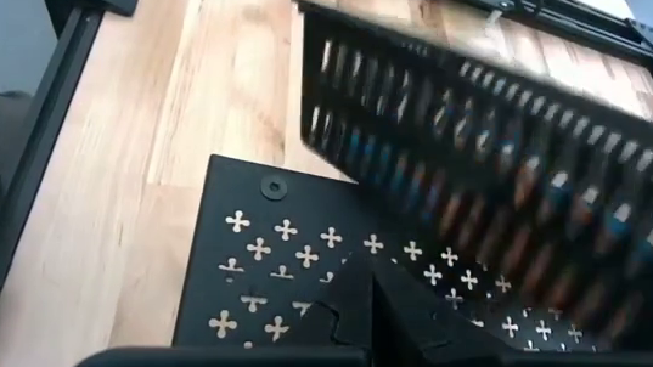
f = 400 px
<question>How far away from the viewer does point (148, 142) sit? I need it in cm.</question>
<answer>Somewhere near 28 centimeters.</answer>
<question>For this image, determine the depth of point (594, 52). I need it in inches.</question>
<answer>Looks like 22 inches.</answer>
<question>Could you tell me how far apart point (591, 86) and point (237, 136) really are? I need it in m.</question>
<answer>About 0.49 meters apart.</answer>
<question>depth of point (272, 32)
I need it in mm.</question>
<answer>372 millimeters.</answer>
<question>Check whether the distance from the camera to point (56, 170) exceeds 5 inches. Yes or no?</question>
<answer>yes</answer>
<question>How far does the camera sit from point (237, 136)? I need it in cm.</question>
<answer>Looks like 30 centimeters.</answer>
